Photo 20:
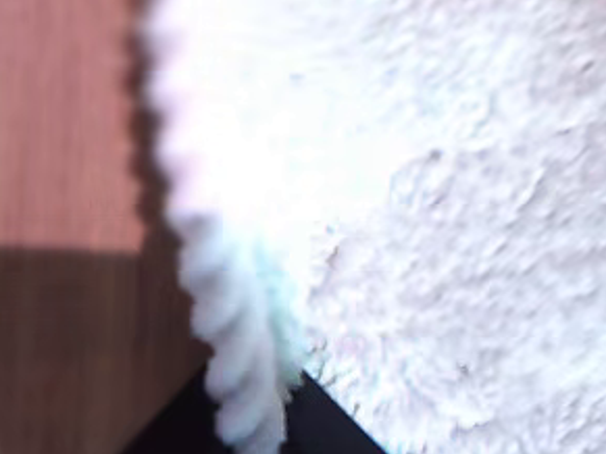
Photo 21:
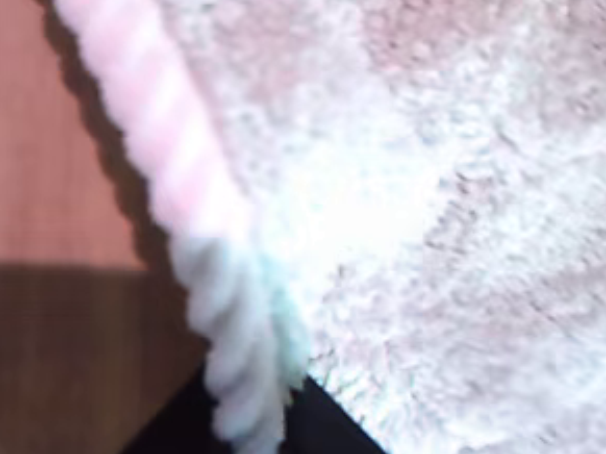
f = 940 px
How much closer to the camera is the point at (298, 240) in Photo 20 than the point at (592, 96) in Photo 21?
1.0 inches
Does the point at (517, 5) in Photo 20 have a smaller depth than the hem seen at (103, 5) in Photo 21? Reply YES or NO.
NO
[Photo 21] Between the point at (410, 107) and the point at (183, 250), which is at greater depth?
the point at (410, 107)
